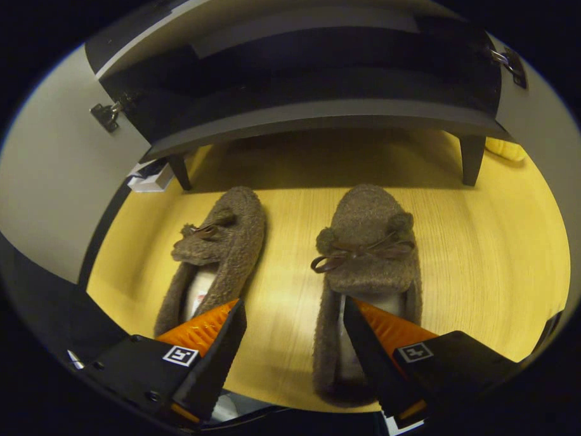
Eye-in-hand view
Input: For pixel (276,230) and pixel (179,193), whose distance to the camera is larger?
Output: pixel (179,193)
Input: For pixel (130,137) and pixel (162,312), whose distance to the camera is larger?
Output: pixel (130,137)
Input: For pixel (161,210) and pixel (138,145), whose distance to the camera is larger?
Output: pixel (161,210)
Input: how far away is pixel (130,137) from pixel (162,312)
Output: ~271mm
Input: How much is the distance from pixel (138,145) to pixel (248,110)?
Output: ~182mm
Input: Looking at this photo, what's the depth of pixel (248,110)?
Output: ~212mm
